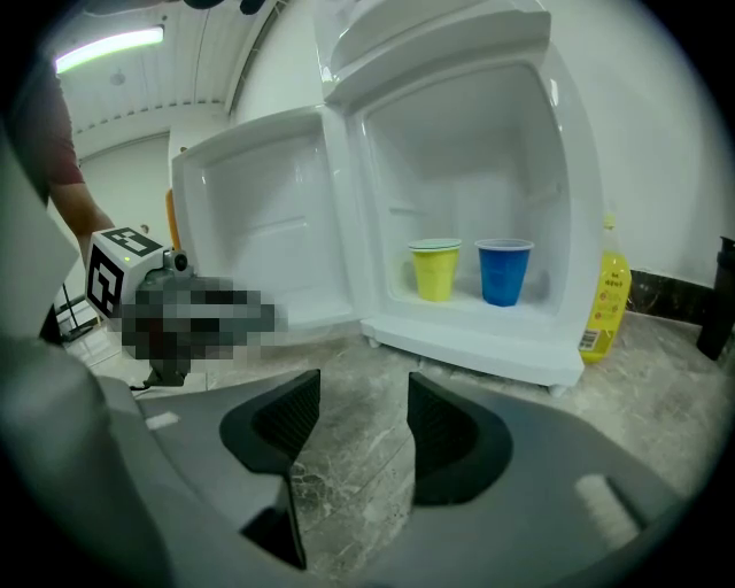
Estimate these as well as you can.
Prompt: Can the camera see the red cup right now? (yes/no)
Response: No

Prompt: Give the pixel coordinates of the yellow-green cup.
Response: (435,270)

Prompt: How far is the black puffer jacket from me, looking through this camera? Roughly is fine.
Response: Not in the image

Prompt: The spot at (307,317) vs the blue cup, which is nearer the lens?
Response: The blue cup

